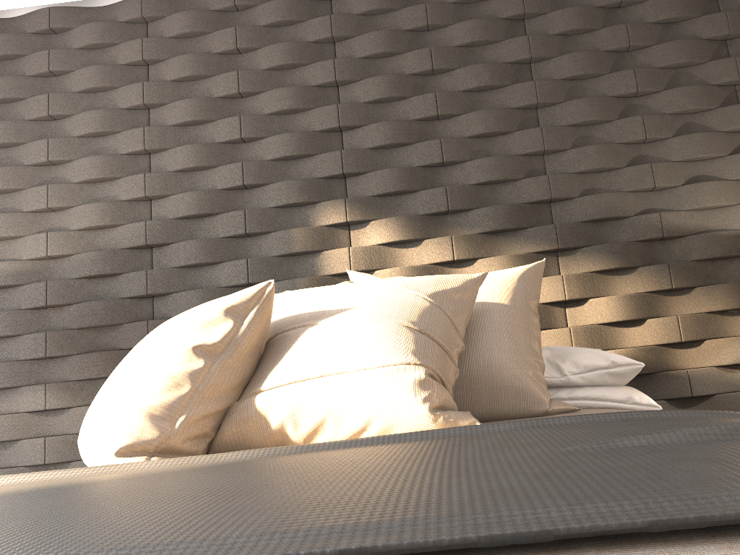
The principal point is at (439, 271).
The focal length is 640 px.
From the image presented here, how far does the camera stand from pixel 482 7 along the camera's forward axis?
266 centimetres

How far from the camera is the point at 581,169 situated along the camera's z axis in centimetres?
248

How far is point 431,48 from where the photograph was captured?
2.60m

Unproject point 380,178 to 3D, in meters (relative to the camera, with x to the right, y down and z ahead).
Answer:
(-0.23, -0.37, 2.51)

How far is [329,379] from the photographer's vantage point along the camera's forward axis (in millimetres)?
1321

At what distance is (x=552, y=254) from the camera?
8.07 ft

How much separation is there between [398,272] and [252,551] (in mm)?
1987

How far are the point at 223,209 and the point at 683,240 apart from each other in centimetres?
180

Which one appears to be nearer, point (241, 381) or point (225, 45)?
point (241, 381)

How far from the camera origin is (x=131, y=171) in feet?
8.51

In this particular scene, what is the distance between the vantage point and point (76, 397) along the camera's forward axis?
243 cm

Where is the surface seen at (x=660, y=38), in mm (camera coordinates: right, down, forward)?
(900, -946, 2585)

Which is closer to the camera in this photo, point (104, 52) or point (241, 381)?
point (241, 381)

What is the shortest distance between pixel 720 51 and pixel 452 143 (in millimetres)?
1154

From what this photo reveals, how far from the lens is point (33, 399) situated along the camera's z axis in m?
2.42

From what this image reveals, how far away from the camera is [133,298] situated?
2.50 meters

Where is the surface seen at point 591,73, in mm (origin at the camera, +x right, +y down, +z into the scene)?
(608, -792, 2545)

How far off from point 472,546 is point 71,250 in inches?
102

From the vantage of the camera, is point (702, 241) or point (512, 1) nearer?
point (702, 241)

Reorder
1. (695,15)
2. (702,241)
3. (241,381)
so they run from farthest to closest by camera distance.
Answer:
(695,15) > (702,241) > (241,381)

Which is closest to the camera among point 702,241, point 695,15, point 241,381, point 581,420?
point 581,420

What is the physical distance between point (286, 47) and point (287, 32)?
100 mm

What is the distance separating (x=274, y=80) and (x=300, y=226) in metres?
0.64
